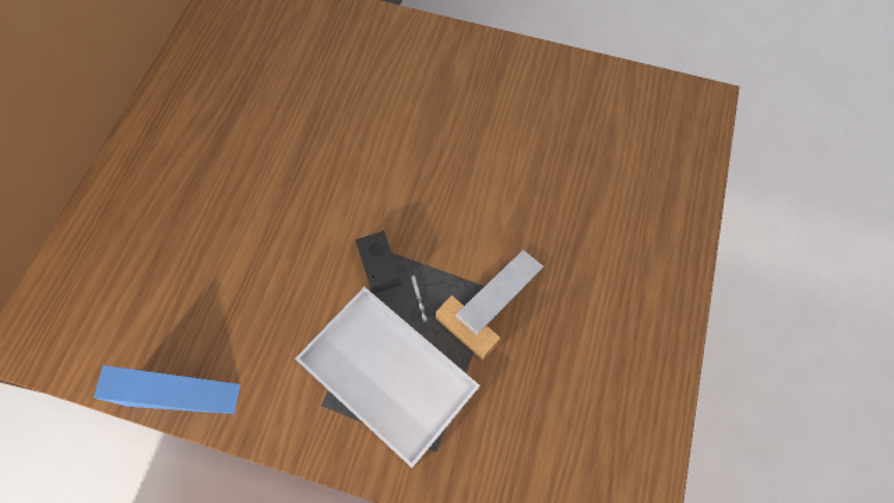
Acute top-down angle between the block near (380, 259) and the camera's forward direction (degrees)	20 deg
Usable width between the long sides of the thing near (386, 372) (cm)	15.2 cm
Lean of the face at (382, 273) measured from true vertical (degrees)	89 deg
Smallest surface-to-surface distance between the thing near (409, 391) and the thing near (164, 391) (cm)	9.9 cm
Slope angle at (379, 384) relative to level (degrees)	0 deg
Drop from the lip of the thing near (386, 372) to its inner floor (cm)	2.4 cm
